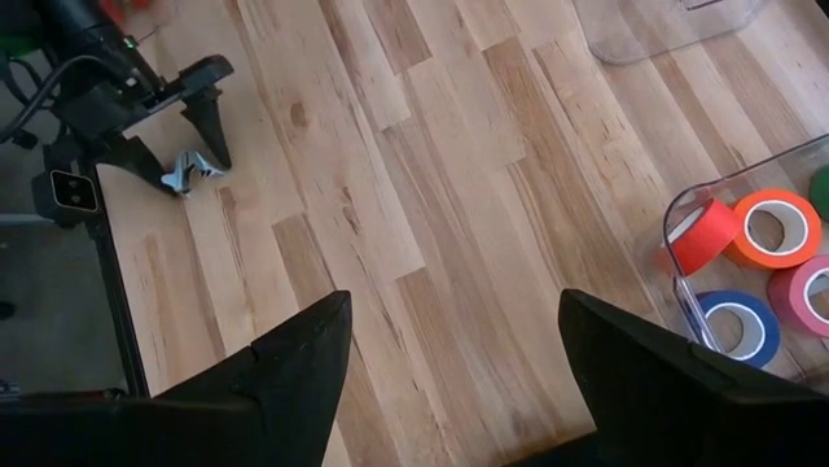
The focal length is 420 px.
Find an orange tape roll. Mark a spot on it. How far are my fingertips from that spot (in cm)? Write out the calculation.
Where the fingertips would meet: at (462, 305), depth ≈ 10.9 cm
Orange tape roll: at (775, 201), depth ≈ 32.1 cm
Forward = object depth - fingertip depth = 32.1 - 10.9 = 21.2 cm
Right of the fingertips ≈ 26.3 cm
Down from the fingertips ≈ -4.3 cm
Total distance = sqrt(forward^2 + right^2 + down^2) = sqrt(21.2^2 + 26.3^2 + (-4.3)^2) = 34.1 cm
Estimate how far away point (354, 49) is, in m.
0.445
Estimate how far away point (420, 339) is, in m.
0.384
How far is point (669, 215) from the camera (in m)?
0.352
